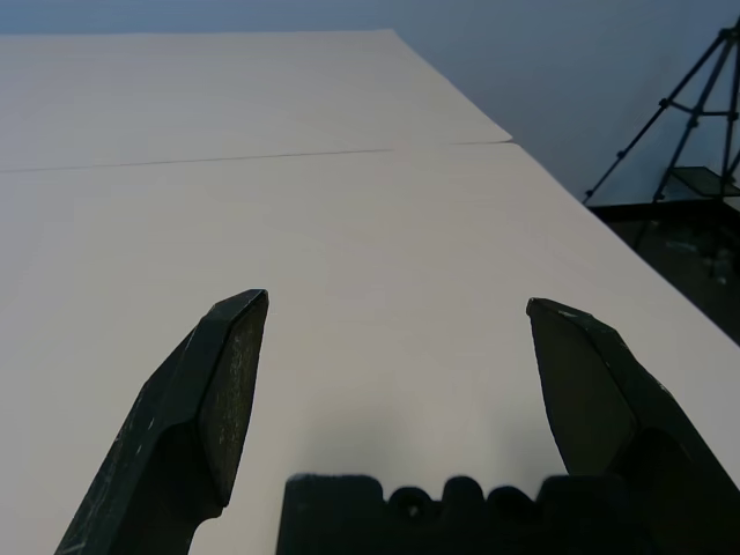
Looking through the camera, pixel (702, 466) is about 0.07 m away.
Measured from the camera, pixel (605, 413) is 0.08 m away.
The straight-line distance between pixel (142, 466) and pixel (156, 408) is 0.01 m.
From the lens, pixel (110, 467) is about 0.06 m away.
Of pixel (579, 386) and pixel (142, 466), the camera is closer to pixel (142, 466).
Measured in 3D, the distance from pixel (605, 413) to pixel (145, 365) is 0.20 m.
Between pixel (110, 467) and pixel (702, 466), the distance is 0.09 m.
